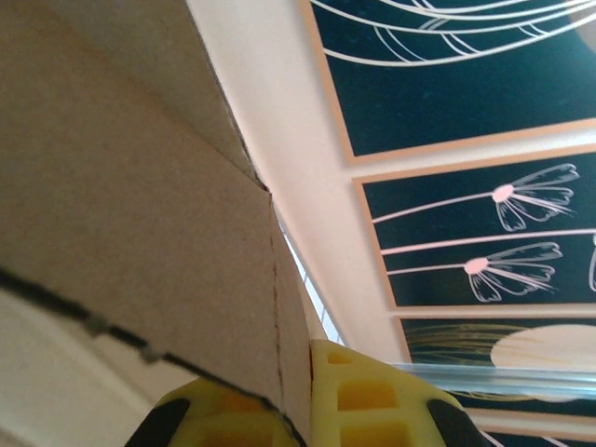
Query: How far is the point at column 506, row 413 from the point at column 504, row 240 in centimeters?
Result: 47.2 cm.
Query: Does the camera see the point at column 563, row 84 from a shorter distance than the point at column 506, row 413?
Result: Yes.
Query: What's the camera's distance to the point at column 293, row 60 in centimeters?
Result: 37.0 cm.
